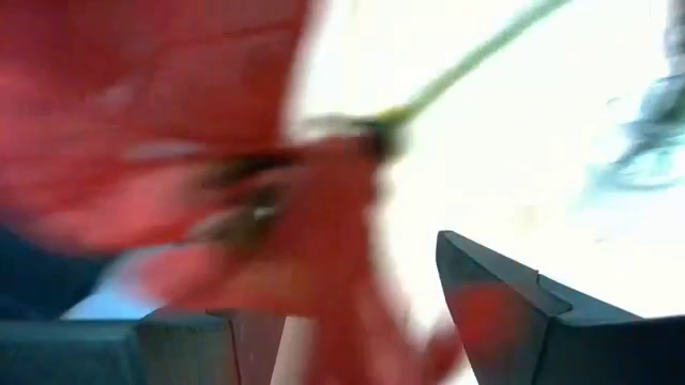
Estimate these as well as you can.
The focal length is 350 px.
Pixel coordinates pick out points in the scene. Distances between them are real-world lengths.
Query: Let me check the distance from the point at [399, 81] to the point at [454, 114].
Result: ~0.073 m
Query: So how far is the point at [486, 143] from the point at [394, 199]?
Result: ~0.096 m
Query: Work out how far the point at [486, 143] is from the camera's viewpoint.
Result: ~0.310 m
